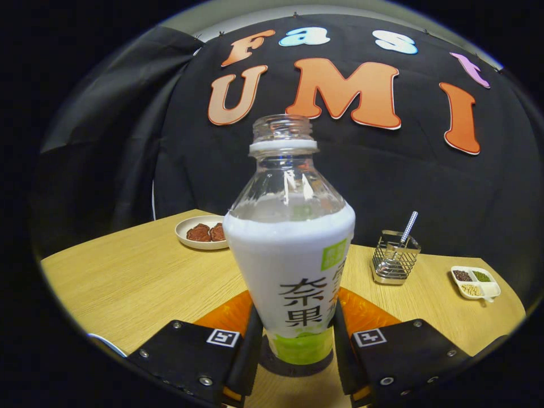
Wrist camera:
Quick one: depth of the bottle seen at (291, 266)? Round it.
Around 0.07 meters.
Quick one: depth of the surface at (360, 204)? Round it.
Around 0.46 meters.
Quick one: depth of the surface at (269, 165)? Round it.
Around 0.08 meters.
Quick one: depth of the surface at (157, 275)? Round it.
Around 0.26 meters.
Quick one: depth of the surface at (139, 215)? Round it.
Around 0.81 meters.
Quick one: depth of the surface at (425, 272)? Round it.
Around 0.27 meters.
